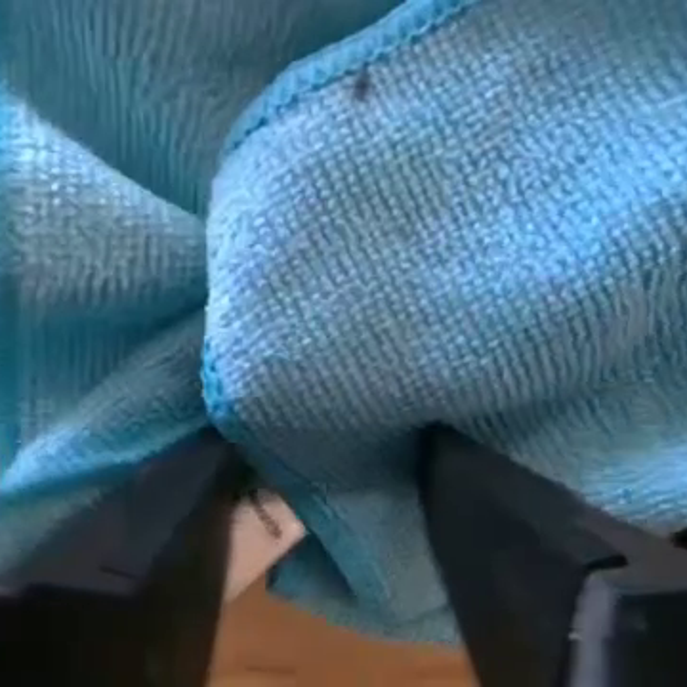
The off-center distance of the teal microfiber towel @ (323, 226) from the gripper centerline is 0.4 cm left.
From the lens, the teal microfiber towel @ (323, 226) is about 8.6 cm away.
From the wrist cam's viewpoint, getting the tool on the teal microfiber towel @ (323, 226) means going up.
